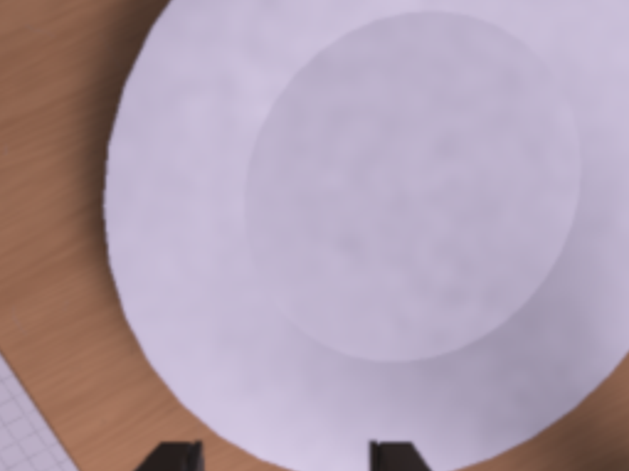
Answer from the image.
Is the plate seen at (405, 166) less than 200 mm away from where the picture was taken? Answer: No
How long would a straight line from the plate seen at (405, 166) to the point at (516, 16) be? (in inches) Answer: 2.9 in or so.
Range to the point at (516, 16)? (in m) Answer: 0.409 m from the camera.
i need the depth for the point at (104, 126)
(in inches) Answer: I'd say 15.1 in.
